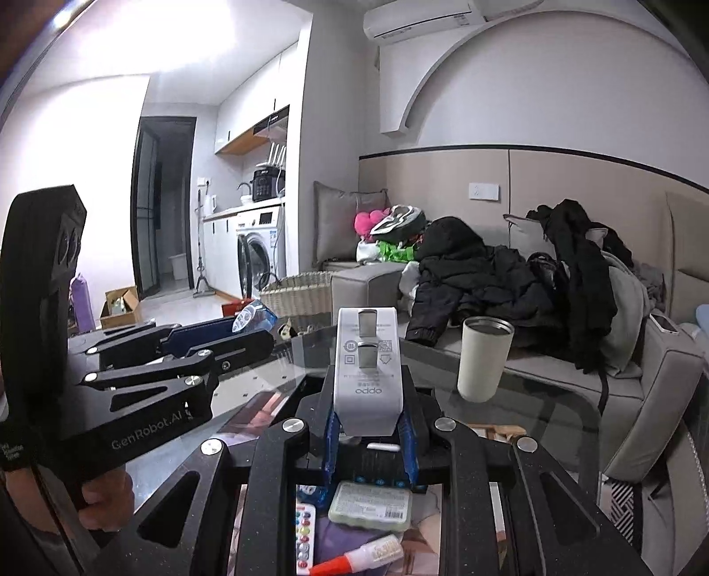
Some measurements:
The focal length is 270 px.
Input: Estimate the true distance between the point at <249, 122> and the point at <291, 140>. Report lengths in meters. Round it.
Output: 1.08 m
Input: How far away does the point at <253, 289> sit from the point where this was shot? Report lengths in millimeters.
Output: 1634 mm
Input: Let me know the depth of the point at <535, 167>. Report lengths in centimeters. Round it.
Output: 104 cm
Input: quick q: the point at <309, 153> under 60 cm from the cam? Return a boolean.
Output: False
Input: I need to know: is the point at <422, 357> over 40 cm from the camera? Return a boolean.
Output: True
